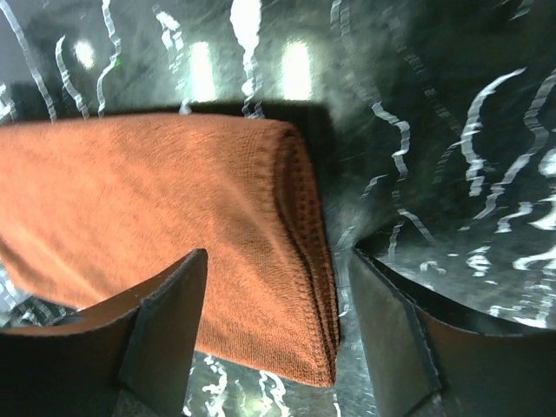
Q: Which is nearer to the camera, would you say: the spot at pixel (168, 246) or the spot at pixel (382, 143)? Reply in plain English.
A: The closer one is the spot at pixel (382, 143).
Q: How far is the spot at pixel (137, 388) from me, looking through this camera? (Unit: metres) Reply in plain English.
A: The spot at pixel (137, 388) sits about 0.077 m away.
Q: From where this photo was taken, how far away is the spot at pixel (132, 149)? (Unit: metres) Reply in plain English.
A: Looks like 0.153 m.
